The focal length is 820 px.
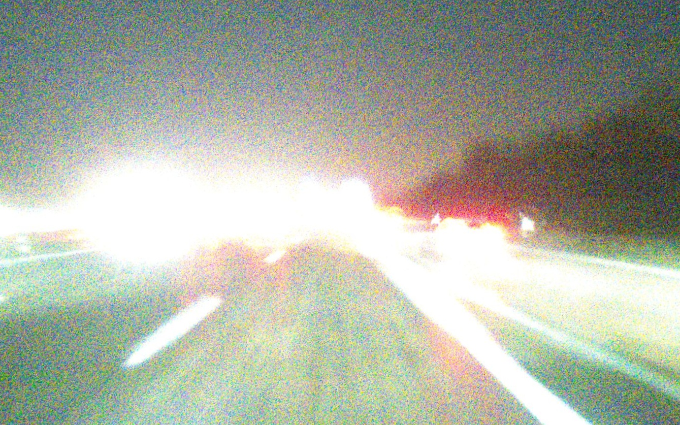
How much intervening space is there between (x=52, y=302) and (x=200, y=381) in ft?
22.2

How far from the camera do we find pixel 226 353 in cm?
873

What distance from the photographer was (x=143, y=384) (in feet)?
23.3

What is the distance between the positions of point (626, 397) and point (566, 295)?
867 cm

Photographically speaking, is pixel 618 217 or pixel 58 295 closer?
pixel 58 295

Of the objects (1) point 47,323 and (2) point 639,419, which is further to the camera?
(1) point 47,323

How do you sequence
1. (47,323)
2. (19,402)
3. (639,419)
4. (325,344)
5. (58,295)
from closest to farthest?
(639,419)
(19,402)
(325,344)
(47,323)
(58,295)

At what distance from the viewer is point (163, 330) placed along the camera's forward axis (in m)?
9.92

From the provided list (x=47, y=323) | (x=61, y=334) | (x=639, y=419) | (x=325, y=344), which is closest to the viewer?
(x=639, y=419)

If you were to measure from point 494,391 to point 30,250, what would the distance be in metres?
26.1

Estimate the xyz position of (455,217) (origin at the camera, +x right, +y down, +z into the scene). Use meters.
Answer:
(3.44, 0.14, 24.32)

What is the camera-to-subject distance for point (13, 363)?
810 cm

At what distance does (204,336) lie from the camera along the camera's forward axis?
384 inches

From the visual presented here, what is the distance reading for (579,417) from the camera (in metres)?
6.03

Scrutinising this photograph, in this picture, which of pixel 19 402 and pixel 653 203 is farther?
pixel 653 203

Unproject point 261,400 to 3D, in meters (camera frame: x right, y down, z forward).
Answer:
(-0.62, 1.43, 6.55)

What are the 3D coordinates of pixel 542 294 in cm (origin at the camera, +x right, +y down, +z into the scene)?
(367, 142, 1481)

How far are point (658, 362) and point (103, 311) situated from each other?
25.7 feet

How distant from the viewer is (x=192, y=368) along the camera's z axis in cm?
783

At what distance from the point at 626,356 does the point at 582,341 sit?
39.5 inches

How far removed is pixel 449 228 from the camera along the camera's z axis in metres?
24.4

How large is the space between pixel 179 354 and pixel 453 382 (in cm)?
311

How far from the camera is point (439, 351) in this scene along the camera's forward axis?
8728mm
